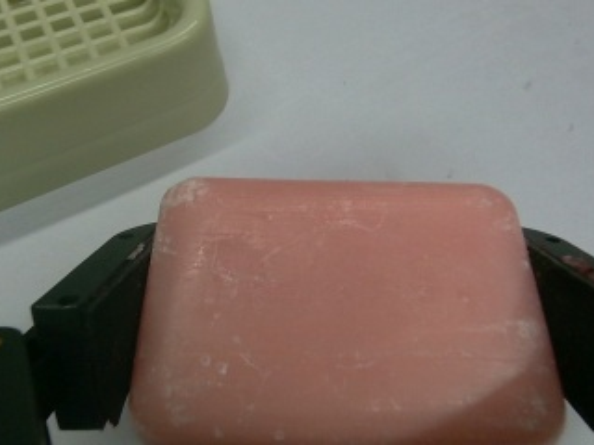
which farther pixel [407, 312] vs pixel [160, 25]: pixel [160, 25]
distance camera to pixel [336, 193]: 3.1 inches
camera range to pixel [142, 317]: 2.9 inches
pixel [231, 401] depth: 2.5 inches
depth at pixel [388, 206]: 3.1 inches
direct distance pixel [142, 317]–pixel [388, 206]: 2.0 inches
